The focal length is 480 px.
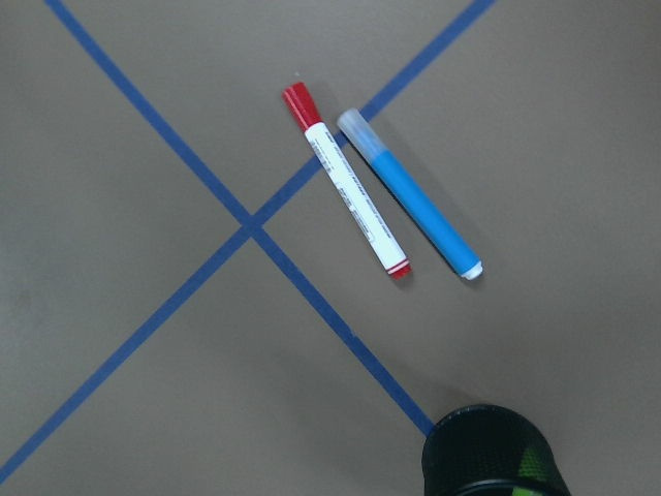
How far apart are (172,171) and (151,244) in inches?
2.22

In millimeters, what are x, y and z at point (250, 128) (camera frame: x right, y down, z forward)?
(-55, -81, 329)

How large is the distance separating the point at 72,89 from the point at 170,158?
96 millimetres

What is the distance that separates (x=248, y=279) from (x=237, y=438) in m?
0.12

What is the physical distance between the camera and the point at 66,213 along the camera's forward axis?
0.36m

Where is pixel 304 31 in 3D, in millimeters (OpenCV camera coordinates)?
(-18, -143, 318)

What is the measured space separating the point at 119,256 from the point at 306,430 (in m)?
0.19

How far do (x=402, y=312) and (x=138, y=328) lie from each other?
0.20m

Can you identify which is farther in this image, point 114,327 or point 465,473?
point 114,327

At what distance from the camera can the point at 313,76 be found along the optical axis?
31.8cm

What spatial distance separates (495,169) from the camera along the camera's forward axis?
0.30 metres

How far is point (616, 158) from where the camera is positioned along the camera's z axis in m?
0.28

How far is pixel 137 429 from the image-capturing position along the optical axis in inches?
14.25

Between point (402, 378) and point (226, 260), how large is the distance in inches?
5.75

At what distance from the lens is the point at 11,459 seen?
0.39 m

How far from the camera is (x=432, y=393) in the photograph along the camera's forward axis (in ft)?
1.03

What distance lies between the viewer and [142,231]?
0.35 meters

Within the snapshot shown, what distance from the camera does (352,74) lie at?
1.028 ft

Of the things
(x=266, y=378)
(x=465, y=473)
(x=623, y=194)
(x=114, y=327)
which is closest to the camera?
(x=465, y=473)

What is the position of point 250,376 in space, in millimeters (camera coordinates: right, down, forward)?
(-57, 93, 340)

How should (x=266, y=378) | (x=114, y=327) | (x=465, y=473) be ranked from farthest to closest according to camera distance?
1. (x=114, y=327)
2. (x=266, y=378)
3. (x=465, y=473)

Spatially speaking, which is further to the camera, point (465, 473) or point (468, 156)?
point (468, 156)

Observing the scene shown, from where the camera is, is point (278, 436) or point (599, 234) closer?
point (599, 234)
